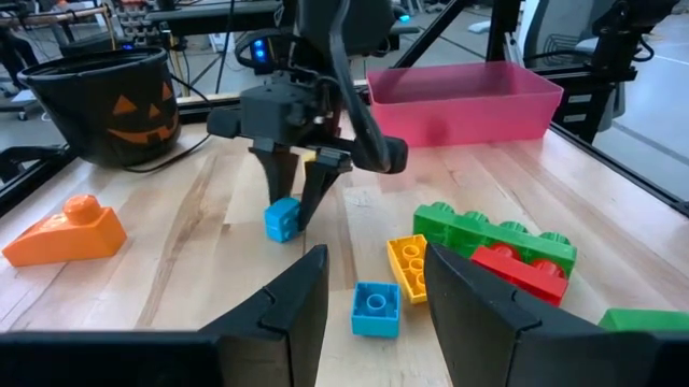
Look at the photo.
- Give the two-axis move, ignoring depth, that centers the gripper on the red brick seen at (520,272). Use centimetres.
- Right 11.0 centimeters, down 7.7 centimeters.
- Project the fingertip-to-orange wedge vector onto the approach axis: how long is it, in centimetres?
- 18.4 centimeters.
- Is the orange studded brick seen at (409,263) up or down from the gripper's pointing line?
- Down.
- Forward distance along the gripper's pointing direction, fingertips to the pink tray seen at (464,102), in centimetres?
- 36.5 centimeters.
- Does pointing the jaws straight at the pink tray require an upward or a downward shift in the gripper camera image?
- Up.
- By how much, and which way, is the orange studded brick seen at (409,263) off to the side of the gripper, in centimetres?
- Right 3.7 centimeters.
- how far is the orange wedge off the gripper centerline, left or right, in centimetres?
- Left 26.5 centimeters.
